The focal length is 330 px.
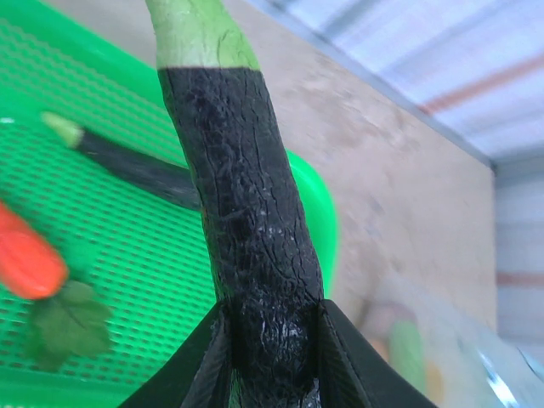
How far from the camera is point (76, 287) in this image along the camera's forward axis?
0.252m

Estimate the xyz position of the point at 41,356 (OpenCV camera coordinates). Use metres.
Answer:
(-0.169, 0.115, 0.244)

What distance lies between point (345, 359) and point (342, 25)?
514 mm

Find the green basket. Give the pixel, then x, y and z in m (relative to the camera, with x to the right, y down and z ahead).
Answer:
[128,246], at (-0.123, 0.040, 0.291)

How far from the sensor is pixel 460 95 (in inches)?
22.98

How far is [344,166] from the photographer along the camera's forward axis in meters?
0.466

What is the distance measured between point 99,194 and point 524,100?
0.677 meters

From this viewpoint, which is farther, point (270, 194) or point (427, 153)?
point (427, 153)

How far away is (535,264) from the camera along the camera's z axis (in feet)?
2.217

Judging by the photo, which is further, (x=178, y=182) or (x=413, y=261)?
(x=413, y=261)

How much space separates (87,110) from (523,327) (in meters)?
0.842

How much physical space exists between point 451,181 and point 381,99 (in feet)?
0.738

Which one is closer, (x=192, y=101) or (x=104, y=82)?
(x=192, y=101)

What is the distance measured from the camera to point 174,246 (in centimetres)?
31.4

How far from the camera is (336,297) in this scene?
422mm

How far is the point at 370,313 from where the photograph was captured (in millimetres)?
451

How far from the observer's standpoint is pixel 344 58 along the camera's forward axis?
52.2 cm

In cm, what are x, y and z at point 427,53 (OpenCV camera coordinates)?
(24.3, -22.8, 50.3)
